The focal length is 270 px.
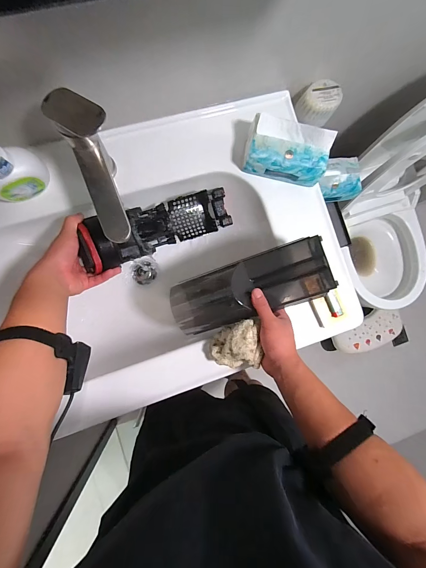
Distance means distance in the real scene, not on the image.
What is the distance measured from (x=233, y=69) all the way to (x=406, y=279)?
3.646 ft

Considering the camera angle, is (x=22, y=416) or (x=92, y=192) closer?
(x=22, y=416)

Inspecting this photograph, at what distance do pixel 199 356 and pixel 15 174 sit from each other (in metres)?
0.421

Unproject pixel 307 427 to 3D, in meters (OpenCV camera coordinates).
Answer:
(0.128, 0.194, 0.362)

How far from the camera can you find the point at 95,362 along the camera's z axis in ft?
1.877

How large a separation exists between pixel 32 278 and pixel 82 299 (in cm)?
20.4

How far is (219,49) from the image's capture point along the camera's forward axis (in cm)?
52.5

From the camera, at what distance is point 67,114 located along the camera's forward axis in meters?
0.326

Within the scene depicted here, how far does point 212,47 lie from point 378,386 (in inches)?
66.65

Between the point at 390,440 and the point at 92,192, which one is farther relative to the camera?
the point at 390,440

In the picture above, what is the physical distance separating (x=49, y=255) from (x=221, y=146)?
1.243 ft

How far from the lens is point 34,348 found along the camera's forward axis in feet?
1.038

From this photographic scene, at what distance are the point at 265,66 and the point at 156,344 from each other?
0.628 meters

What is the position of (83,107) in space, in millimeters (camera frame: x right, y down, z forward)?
(-153, -209, 317)

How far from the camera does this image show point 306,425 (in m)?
0.364

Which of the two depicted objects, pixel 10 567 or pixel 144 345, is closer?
pixel 10 567

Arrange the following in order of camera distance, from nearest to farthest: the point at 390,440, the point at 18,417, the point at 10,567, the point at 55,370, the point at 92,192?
1. the point at 10,567
2. the point at 18,417
3. the point at 55,370
4. the point at 92,192
5. the point at 390,440

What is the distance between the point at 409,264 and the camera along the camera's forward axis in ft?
3.807

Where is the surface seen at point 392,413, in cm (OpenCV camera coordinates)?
(100.2, 72.0, 149.7)

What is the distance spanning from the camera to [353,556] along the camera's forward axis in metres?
0.221

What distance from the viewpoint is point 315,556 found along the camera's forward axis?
0.209m

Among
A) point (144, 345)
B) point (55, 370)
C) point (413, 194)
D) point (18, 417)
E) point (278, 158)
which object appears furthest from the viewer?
point (413, 194)

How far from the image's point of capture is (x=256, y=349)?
0.443 m
